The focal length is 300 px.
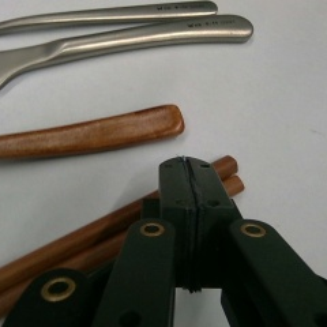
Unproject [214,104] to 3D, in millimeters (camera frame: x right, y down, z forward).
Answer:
(25, -29, 144)

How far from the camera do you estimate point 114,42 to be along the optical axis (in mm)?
147

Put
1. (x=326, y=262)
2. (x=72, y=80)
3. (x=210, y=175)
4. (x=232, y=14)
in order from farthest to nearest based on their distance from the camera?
(x=232, y=14)
(x=72, y=80)
(x=326, y=262)
(x=210, y=175)

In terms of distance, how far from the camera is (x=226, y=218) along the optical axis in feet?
0.253

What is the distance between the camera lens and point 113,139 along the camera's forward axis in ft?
0.400

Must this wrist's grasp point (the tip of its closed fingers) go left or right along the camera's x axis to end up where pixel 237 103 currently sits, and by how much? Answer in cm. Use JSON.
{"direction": "right", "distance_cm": 2.8}

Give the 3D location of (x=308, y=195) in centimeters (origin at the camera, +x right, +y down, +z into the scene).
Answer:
(6.3, 1.4, 12.9)

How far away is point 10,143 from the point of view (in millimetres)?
112

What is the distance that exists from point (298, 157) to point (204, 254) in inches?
3.25

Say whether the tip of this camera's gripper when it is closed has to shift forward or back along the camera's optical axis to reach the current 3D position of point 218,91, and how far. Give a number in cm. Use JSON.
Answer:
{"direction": "forward", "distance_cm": 3.5}

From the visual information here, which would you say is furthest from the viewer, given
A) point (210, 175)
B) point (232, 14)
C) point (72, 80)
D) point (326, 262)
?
point (232, 14)

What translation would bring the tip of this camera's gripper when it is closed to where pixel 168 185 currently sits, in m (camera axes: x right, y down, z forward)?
(-0.007, 0.000, -0.026)

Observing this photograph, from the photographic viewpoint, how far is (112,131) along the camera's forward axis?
12.3cm

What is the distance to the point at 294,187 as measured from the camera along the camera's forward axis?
5.12 inches

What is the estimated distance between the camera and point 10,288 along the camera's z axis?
9.7 cm

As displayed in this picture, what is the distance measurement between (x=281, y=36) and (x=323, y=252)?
0.404 ft

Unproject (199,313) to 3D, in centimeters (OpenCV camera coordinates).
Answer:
(1.2, 5.0, 9.7)

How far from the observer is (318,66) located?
0.166 m

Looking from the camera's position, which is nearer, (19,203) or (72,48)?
(19,203)

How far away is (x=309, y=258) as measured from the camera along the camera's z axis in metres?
0.117

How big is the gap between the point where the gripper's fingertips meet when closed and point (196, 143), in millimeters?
26

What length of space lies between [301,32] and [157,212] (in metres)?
0.155

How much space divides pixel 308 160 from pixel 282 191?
0.023 m

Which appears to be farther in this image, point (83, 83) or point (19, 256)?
point (83, 83)

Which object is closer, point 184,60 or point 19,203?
point 19,203

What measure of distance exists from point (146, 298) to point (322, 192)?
0.108m
